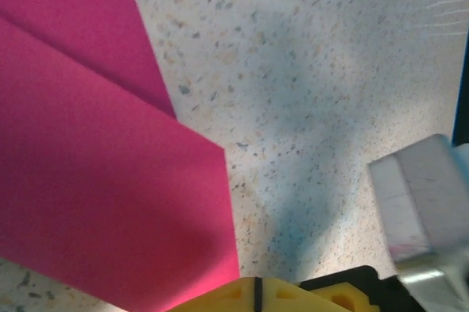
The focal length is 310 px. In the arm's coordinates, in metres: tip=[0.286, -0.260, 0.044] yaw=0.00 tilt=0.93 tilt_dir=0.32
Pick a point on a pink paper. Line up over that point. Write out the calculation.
Pink paper: at (96, 27)
Spot straight below the gripper: (198, 267)
Error right in the picture ≈ -0.027 m
Error up in the picture ≈ 0.075 m
Picture right, in the arm's axes = (cos(yaw), sin(yaw)) = (cos(0.00), sin(0.00)) = (1.000, 0.000)
Picture up, in the arm's axes = (-sin(yaw), cos(yaw)) = (0.000, 1.000)
Move = error right · picture right + error up · picture up = -0.027 · (1.000, 0.000) + 0.075 · (0.000, 1.000) = (-0.027, 0.075) m
Goal = tip + move = (0.286, -0.260) + (-0.027, 0.075) = (0.259, -0.185) m
Distance to move = √((-0.027)² + 0.075²) = 0.080 m
Lined up before moving (within 0.02 m)? 0.080 ≥ 0.02, so no
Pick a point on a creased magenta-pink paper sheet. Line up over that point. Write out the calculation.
Creased magenta-pink paper sheet: at (115, 206)
Spot straight below the gripper: (198, 267)
Error right in the picture ≈ -0.028 m
Error up in the picture ≈ 0.030 m
Picture right, in the arm's axes = (cos(yaw), sin(yaw)) = (cos(0.00), sin(0.00)) = (1.000, 0.000)
Picture up, in the arm's axes = (-sin(yaw), cos(yaw)) = (0.000, 1.000)
Move = error right · picture right + error up · picture up = -0.028 · (1.000, 0.000) + 0.030 · (0.000, 1.000) = (-0.028, 0.030) m
Goal = tip + move = (0.286, -0.260) + (-0.028, 0.030) = (0.258, -0.230) m
Distance to move = √((-0.028)² + 0.030²) = 0.041 m
Lined up before moving (within 0.02 m)? 0.041 ≥ 0.02, so no
